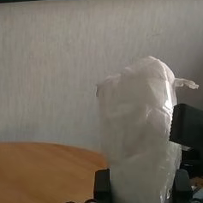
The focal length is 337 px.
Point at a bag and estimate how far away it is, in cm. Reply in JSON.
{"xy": [142, 134], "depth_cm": 16.7}
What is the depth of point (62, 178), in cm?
52.1
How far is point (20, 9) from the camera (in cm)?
55.1
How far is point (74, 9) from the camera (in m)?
0.634
